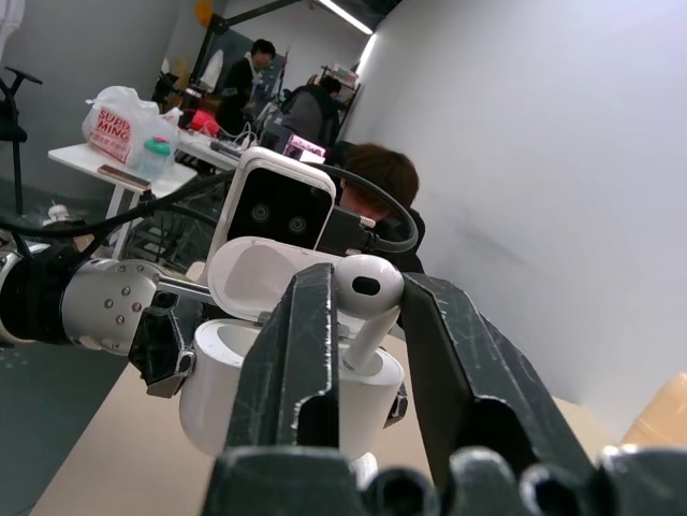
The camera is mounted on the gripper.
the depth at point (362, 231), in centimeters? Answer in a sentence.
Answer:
The camera sees point (362, 231) at a depth of 21.3 centimeters.
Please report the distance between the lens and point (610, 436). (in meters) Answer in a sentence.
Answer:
The range from the camera to point (610, 436) is 0.715 meters.
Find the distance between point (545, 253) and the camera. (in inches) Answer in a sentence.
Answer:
The distance from the camera to point (545, 253) is 40.7 inches.
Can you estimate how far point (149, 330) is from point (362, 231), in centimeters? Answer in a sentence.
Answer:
The distance separating point (362, 231) and point (149, 330) is roughly 10.9 centimeters.
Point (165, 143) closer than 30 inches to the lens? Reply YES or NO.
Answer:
NO
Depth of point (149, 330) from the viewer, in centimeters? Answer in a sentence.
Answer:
The distance between the lens and point (149, 330) is 14.3 centimeters.
